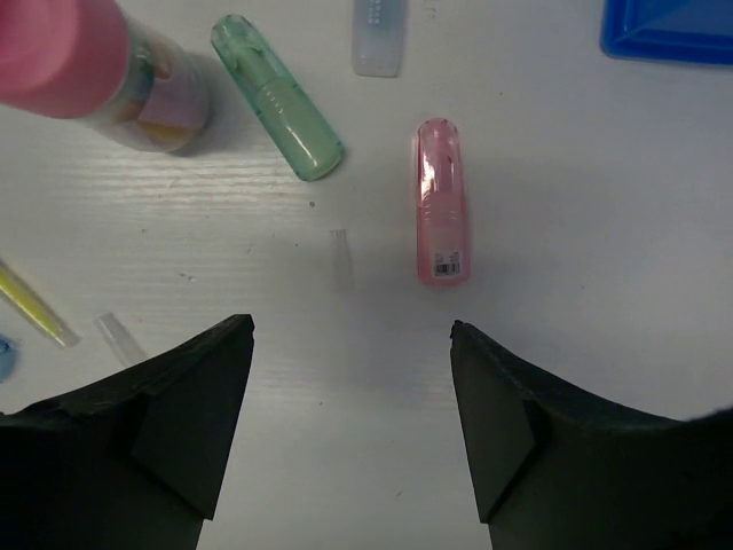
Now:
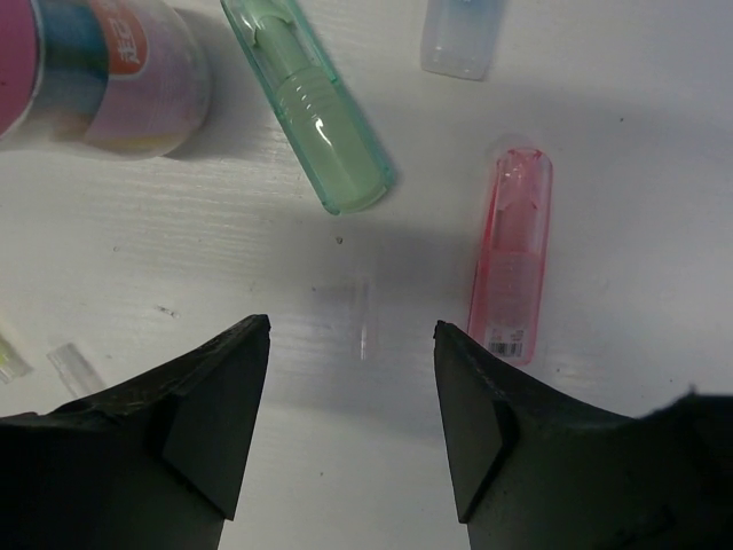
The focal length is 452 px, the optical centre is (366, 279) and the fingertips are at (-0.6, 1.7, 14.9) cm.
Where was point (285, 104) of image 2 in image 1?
[262, 105]
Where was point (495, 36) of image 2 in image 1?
[400, 45]
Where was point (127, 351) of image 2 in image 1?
[155, 314]
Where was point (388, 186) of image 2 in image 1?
[342, 156]
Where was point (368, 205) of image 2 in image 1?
[329, 170]
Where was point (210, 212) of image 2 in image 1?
[212, 193]
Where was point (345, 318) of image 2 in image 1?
[324, 266]
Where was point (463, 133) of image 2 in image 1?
[390, 114]
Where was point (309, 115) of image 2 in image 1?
[279, 111]
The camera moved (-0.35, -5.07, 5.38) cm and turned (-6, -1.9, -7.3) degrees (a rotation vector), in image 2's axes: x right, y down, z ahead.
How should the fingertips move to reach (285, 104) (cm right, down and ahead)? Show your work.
In image 1: (262, 105)
Lens distortion: small
Corrected for the turn = (262, 105) rotated by (6, 1.9, 7.3) degrees = (300, 38)
Disparity in y = 38 - 104 = -66 px
Pixels from centre = 38 - 279 = -241 px
Depth = (focal length * move down - pixels from centre * move ahead) / disparity = (452 * (-5.07) - (-241) * 5.38) / (-66) = (-2291.64 - (-1296.58)) / (-66) = -995.06 / (-66) = 15.1 cm
Right of the camera = (x - centre x) * depth / focal length = (285 - 366) * 15.1 / 452 = -2.7 cm
Down from the camera = (y - centre y) * depth / focal length = (104 - 279) * 15.1 / 452 = -5.8 cm
From the fingertips = (right, down, depth) - fingertips = (-2.7, -5.8, 15.1) - (-0.6, 1.7, 14.9) = (-2.1, -7.5, 0.2) cm
Between the fingers? no
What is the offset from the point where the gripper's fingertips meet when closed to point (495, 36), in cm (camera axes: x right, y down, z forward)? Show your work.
In image 1: (400, 45)
Lens distortion: small
Corrected for the turn = (400, 45) rotated by (6, 1.9, 7.3) degrees = (452, -12)
Disparity in y = -12 - 36 = -48 px
Pixels from centre = -12 - 279 = -291 px
Depth = (focal length * move down - pixels from centre * move ahead) / disparity = (452 * (-5.07) - (-291) * 5.38) / (-48) = (-2291.64 - (-1565.58)) / (-48) = -726.06 / (-48) = 15.1 cm
Right of the camera = (x - centre x) * depth / focal length = (495 - 366) * 15.1 / 452 = 4.3 cm
Down from the camera = (y - centre y) * depth / focal length = (36 - 279) * 15.1 / 452 = -8.1 cm
From the fingertips = (right, down, depth) - fingertips = (4.3, -8.1, 15.1) - (-0.6, 1.7, 14.9) = (4.9, -9.8, 0.2) cm
Between the fingers? no
